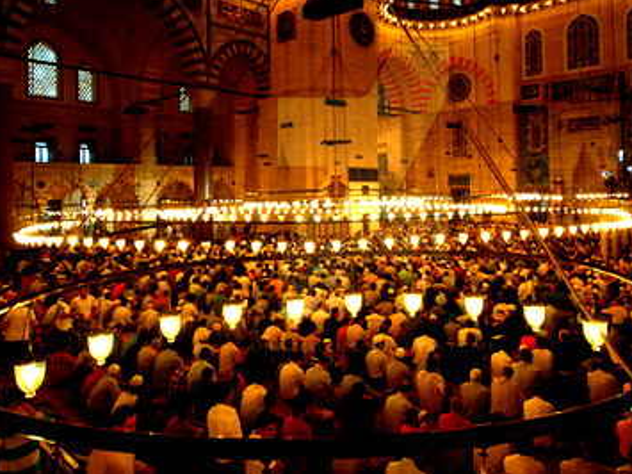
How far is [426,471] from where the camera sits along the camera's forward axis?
13.3 ft

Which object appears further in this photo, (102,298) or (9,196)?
(9,196)

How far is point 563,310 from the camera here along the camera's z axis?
777cm

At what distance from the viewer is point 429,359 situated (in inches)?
222

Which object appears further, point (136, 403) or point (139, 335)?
point (139, 335)

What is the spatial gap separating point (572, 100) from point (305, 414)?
19686 millimetres

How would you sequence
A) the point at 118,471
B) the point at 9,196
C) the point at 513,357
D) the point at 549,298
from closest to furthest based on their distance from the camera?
the point at 118,471
the point at 513,357
the point at 549,298
the point at 9,196

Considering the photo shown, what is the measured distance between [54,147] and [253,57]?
25.5 feet

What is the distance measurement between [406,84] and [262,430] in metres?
21.6

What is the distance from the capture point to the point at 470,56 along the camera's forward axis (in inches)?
906

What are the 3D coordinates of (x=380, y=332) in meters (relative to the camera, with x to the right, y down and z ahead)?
(0.79, 1.13, 6.97)

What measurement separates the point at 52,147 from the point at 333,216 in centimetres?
1308

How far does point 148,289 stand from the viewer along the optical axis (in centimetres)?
984

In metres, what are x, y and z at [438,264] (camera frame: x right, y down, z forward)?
(2.47, 0.53, 11.32)

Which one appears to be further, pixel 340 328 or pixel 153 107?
pixel 153 107

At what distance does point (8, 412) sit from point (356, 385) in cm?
394

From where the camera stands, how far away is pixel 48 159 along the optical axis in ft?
68.3

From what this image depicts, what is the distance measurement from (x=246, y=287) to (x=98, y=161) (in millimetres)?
15007

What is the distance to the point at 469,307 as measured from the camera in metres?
4.73

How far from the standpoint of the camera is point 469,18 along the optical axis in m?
22.7

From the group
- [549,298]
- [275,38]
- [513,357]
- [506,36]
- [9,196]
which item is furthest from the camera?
[506,36]

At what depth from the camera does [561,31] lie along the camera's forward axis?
67.9ft

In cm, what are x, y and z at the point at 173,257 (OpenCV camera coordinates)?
(-263, 35, 1101)
